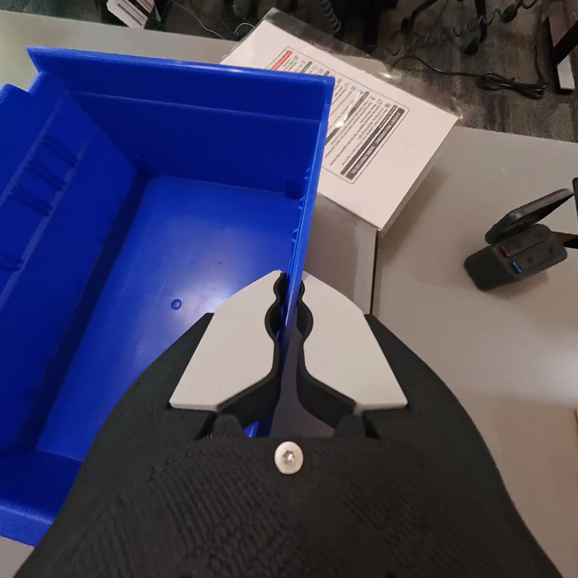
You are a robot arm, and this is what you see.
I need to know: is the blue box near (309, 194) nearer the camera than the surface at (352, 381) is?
No.
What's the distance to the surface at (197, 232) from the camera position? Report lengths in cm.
Looks like 23.6 cm.
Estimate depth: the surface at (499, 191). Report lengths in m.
0.340 m from the camera.
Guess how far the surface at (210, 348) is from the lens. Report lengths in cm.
8.0 cm or so.
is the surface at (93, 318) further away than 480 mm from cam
No.
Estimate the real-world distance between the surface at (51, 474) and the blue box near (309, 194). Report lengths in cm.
About 25.0 cm, straight-line.
